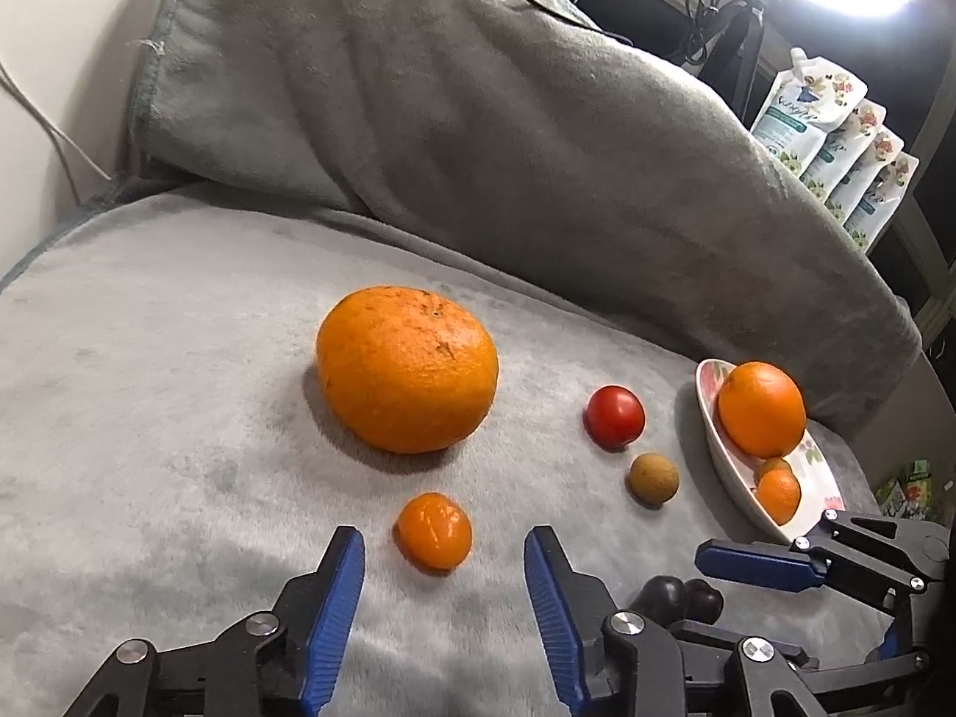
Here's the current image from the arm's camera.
How far apart are the big orange at (407, 362) and the red tomato at (615, 418) in real space, point to point? -> roughly 12.5cm
To pick up the big orange at (407, 362), how wide is it across? -> roughly 6.9cm
distance camera the red tomato -> roughly 22.3cm
